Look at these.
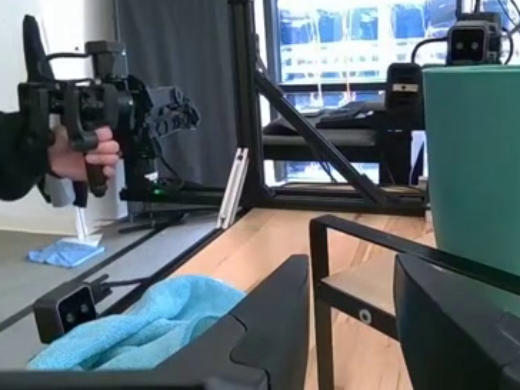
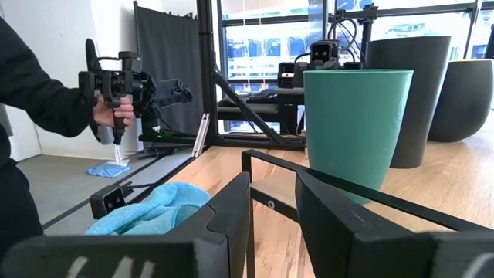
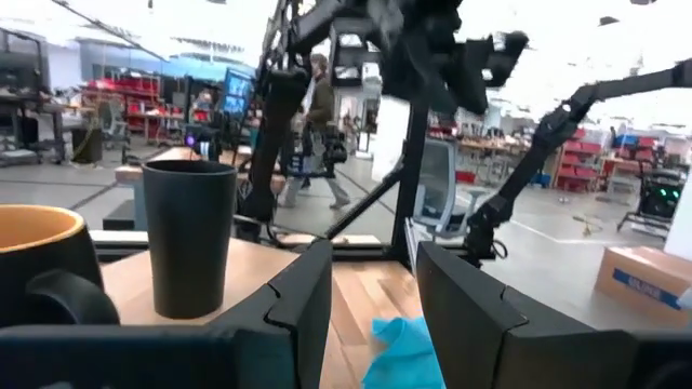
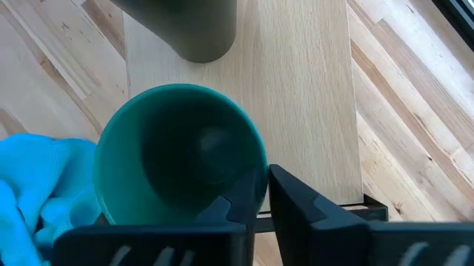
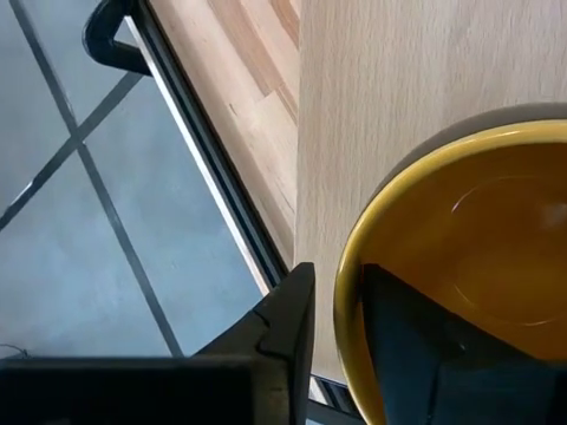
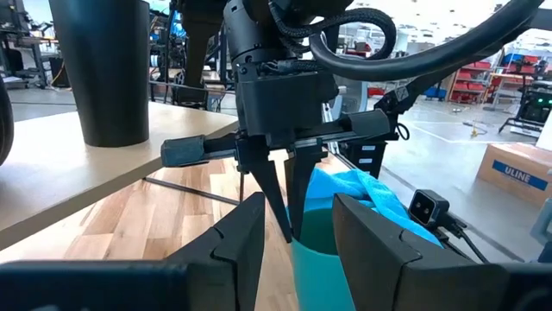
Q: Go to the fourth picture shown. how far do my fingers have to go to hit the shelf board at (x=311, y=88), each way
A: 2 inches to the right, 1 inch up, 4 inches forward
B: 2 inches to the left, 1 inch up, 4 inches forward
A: A
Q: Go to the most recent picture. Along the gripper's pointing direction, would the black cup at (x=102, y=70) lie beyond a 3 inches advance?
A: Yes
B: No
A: A
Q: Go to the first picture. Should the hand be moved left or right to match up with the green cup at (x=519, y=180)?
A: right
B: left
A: A
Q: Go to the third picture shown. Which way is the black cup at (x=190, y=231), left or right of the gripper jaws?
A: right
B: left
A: B
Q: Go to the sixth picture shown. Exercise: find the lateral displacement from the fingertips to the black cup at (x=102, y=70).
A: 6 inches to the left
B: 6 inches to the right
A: A
